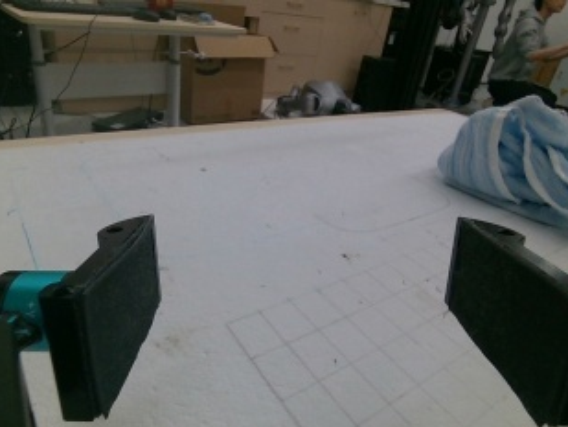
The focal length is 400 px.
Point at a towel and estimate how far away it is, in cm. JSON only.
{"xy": [526, 161], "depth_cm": 33.3}
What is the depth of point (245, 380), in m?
0.17
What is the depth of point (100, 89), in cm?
178.0
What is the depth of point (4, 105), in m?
2.13
